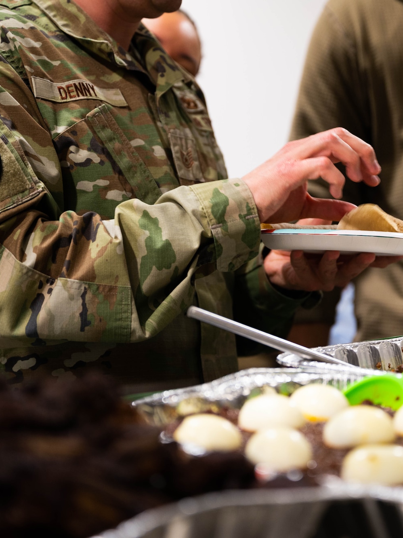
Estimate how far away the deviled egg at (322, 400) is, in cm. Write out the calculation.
Endpoints: (290, 402), (348, 402)
Actual span ≈ 5.8 cm
Span in the image = 348 - 290 = 58 px
Focal length ≈ 700 px
Distance from the camera = focal length * actual span / span in the image = 700 * 5.8 / 58 = 70.0 cm
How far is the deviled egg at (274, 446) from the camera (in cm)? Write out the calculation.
Endpoints: (244, 450), (312, 450)
Actual span ≈ 5.4 cm
Span in the image = 312 - 244 = 68 px
Distance from the camera = focal length * actual span / span in the image = 700 * 5.4 / 68 = 55.6 cm
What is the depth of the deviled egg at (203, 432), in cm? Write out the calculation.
Endpoints: (173, 437), (239, 429)
Actual span ≈ 5.6 cm
Span in the image = sqrt((239 - 173)^2 + (437 - 429)^2) = 66 px
Distance from the camera = focal length * actual span / span in the image = 700 * 5.6 / 66 = 59.4 cm
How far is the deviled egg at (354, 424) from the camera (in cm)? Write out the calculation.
Endpoints: (323, 430), (392, 421)
Actual span ≈ 6.0 cm
Span in the image = sqrt((392 - 323)^2 + (430 - 421)^2) = 70 px
Distance from the camera = focal length * actual span / span in the image = 700 * 6.0 / 70 = 60.0 cm
